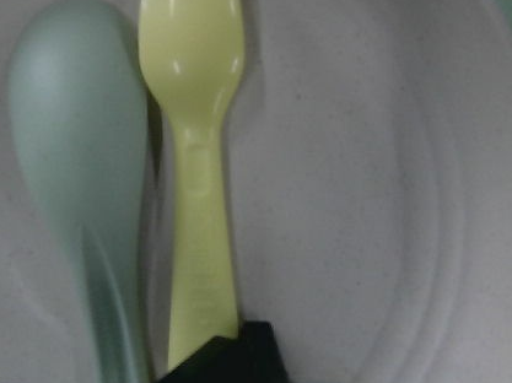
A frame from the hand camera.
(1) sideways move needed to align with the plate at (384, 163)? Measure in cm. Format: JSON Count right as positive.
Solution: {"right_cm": 4.1}
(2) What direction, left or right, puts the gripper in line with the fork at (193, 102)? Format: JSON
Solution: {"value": "left"}
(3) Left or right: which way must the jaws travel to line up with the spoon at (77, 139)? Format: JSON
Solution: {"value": "left"}
